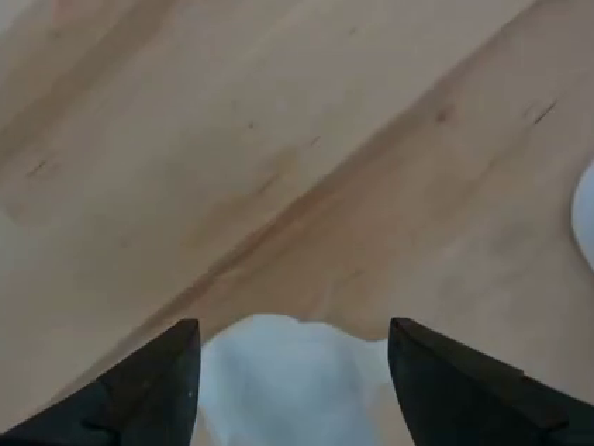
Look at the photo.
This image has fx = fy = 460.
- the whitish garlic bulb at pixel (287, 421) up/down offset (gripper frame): 5 cm down
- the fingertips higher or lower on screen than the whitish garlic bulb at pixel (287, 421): higher
